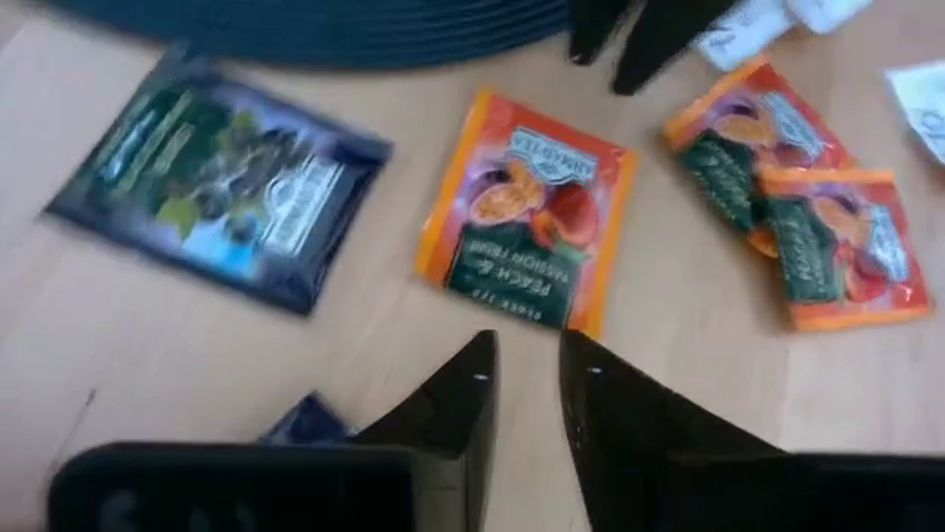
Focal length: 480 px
Q: Is the dark blue-black sachet at pixel column 222, row 175 on the left or right of the gripper as seen in the photo?
Options: right | left
A: left
Q: Teleop question: on the wrist feed, do I drive up or down to aim at the dark blue-black sachet at pixel column 222, row 175?
Options: down | up
A: up
Q: How far ahead of your fingertips is the dark blue-black sachet at pixel column 222, row 175, counting only the way the gripper faces?
Options: 3.3 centimetres | 7.4 centimetres | 4.9 centimetres | 2.2 centimetres
A: 4.9 centimetres
